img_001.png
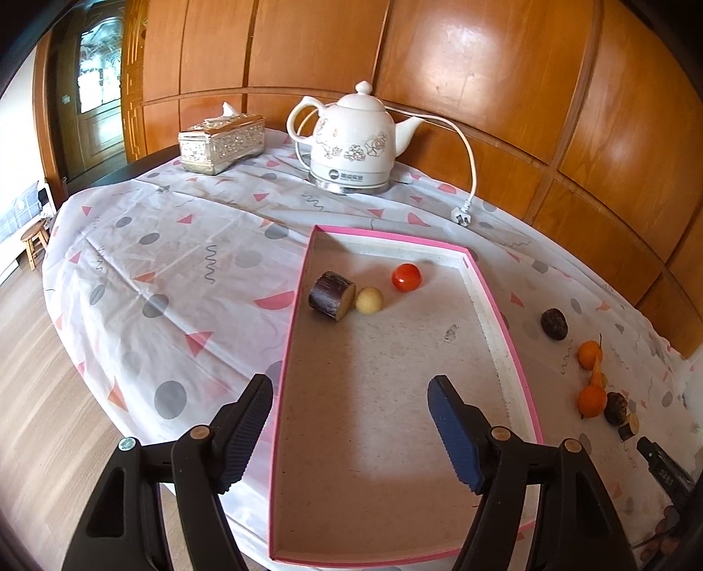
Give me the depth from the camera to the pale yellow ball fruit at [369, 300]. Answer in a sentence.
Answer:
The camera is 22.3 centimeters from the pale yellow ball fruit at [369, 300].
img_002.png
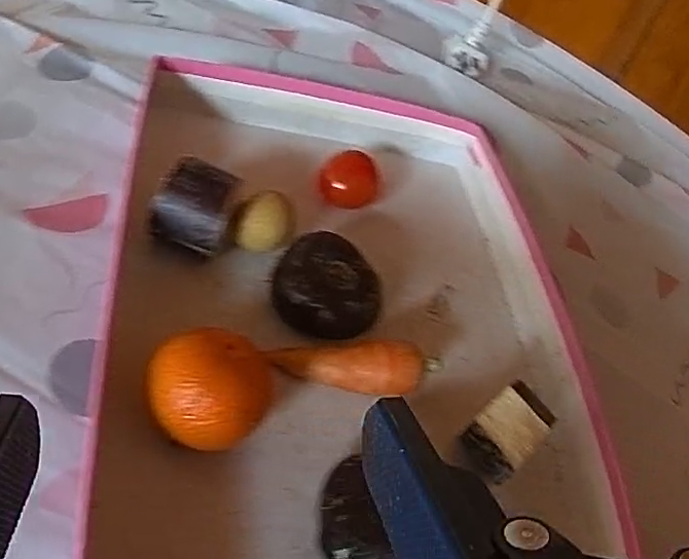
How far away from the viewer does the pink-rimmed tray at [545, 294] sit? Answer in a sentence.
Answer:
It's roughly 27.6 centimeters from the lens.
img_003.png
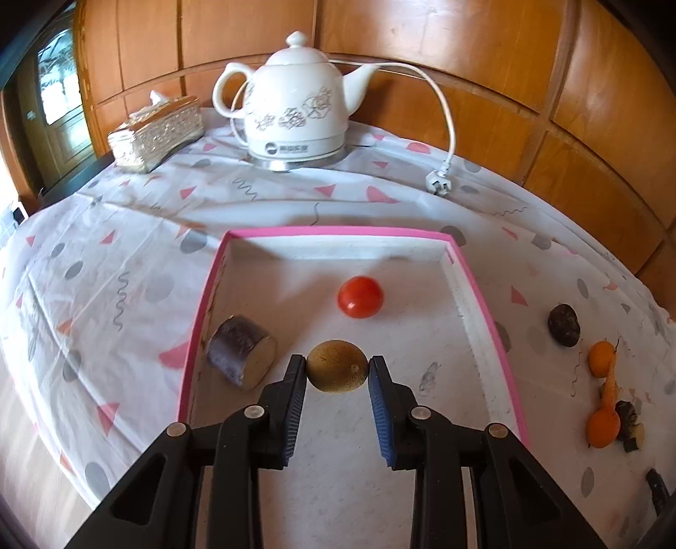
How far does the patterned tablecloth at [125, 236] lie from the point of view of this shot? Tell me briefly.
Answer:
Around 22.6 centimeters.
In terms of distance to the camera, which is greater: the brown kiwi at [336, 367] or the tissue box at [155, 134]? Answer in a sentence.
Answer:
The tissue box is more distant.
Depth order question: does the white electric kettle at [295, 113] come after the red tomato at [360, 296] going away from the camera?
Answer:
Yes
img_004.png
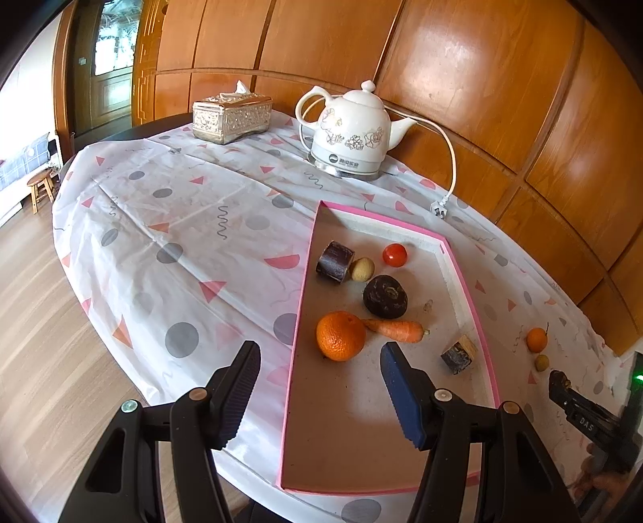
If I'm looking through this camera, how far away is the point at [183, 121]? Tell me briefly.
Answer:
52.4 centimeters or so.
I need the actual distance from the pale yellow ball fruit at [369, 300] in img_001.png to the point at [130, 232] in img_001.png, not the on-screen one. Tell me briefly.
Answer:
roughly 35.4 centimeters
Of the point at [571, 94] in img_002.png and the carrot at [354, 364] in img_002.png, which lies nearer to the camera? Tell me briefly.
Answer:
The carrot at [354, 364] in img_002.png, it seems.
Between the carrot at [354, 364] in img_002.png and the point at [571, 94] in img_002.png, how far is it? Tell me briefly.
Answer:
Approximately 39.3 centimeters.
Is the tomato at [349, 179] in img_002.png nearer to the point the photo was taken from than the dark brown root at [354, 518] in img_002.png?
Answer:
No
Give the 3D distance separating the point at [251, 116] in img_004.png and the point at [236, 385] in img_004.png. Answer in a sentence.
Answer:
It's about 56.7 centimeters.
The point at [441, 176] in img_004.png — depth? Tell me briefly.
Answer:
Approximately 47.0 centimeters.
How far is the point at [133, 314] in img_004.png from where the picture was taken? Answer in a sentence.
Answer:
It's roughly 17.6 centimeters from the lens.
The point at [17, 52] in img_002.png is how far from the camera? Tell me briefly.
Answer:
Depth: 29.6 centimeters.
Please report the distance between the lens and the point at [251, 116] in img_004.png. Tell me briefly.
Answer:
45.4 centimeters from the camera.
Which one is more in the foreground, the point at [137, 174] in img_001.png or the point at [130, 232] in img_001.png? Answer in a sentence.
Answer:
Pretty sure it's the point at [130, 232] in img_001.png.
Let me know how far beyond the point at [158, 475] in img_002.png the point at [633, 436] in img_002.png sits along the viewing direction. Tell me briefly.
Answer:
Roughly 9.9 centimeters.
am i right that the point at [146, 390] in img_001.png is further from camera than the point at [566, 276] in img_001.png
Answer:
No
